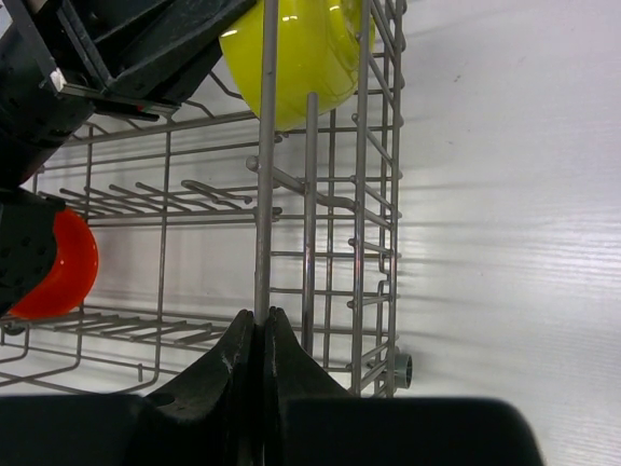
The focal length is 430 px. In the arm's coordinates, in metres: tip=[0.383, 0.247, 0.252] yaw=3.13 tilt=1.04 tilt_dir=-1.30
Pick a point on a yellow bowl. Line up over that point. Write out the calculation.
Yellow bowl: at (317, 43)
Going straight down, the gripper lands at: (389, 309)
Gap right in the picture ≈ 0.011 m (measured parallel to the ground, though from here the point appears left of the landing spot)
Gap up in the picture ≈ 0.117 m
Picture right, in the arm's axes = (cos(yaw), sin(yaw)) = (cos(3.13), sin(3.13)) = (-1.000, 0.012)
Picture up, in the arm's axes = (-sin(yaw), cos(yaw)) = (-0.012, -1.000)
Move = gap right × picture right + gap up × picture up = 0.011 × (-1.000, 0.012) + 0.117 × (-0.012, -1.000) = (-0.012, -0.117) m
New position = tip + move = (0.383, 0.247) + (-0.012, -0.117) = (0.371, 0.130) m
Distance to move = √((-0.012)² + (-0.117)²) = 0.118 m
Lined up before the move (within 0.02 m)? 0.118 ≥ 0.02, so no
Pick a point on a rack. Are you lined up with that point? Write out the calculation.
Rack: at (145, 202)
Going straight down, the gripper lands at: (389, 309)
Gap right in the picture ≈ -0.245 m
Gap up in the picture ≈ 0.113 m
Picture right, in the arm's axes = (cos(yaw), sin(yaw)) = (cos(3.13), sin(3.13)) = (-1.000, 0.012)
Picture up, in the arm's axes = (-sin(yaw), cos(yaw)) = (-0.012, -1.000)
Move = gap right × picture right + gap up × picture up = -0.245 × (-1.000, 0.012) + 0.113 × (-0.012, -1.000) = (0.244, -0.116) m
New position = tip + move = (0.383, 0.247) + (0.244, -0.116) = (0.627, 0.131) m
Distance to move = √(0.244² + (-0.116)²) = 0.270 m
Lined up (within 0.02 m)? 0.270 ≥ 0.02, so no
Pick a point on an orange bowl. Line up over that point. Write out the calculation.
Orange bowl: at (61, 291)
Going straight down, the gripper lands at: (389, 309)
Gap right in the picture ≈ -0.278 m
Gap up in the picture ≈ 0.020 m
Picture right, in the arm's axes = (cos(yaw), sin(yaw)) = (cos(3.13), sin(3.13)) = (-1.000, 0.012)
Picture up, in the arm's axes = (-sin(yaw), cos(yaw)) = (-0.012, -1.000)
Move = gap right × picture right + gap up × picture up = -0.278 × (-1.000, 0.012) + 0.020 × (-0.012, -1.000) = (0.278, -0.023) m
New position = tip + move = (0.383, 0.247) + (0.278, -0.023) = (0.661, 0.224) m
Distance to move = √(0.278² + (-0.023)²) = 0.279 m
Lined up before the move (within 0.02 m)? 0.279 ≥ 0.02, so no
